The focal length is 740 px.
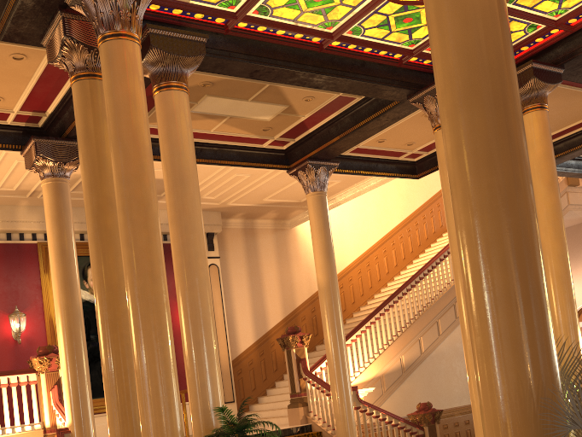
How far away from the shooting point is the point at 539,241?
3077mm

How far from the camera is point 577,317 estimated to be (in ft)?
30.4

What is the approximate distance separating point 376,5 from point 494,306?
240 inches

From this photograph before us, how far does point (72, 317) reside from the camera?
32.7 ft

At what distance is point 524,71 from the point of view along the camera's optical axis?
32.3 ft

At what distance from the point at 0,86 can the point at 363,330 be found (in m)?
7.60

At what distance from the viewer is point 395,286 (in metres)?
19.0

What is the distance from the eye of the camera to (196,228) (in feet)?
25.2

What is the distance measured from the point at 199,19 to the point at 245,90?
6.64ft

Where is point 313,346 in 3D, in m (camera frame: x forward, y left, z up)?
(17.94, -0.59, -3.11)

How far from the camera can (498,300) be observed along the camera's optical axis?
9.69ft

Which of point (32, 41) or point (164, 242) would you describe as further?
point (164, 242)

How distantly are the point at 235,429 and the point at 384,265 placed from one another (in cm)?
1360

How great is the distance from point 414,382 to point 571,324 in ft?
18.9

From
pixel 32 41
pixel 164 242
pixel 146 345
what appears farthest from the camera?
pixel 164 242

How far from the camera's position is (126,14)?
272 inches

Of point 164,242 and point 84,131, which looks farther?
point 164,242

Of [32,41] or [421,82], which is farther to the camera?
[421,82]

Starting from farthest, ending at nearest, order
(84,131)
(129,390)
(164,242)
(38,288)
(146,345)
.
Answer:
1. (164,242)
2. (38,288)
3. (84,131)
4. (129,390)
5. (146,345)

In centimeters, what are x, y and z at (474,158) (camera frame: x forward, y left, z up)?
(310, -76, 25)

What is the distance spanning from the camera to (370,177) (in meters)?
15.5

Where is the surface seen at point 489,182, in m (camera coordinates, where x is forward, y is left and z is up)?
(3.06, -0.81, 0.15)

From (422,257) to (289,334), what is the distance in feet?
25.3
